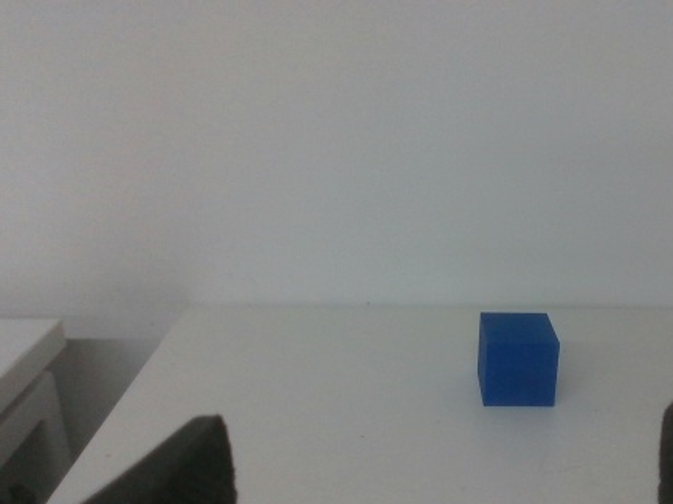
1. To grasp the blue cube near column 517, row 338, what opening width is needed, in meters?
0.054 meters or so.
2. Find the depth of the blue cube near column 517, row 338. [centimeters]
Estimated at 48.8 centimeters.
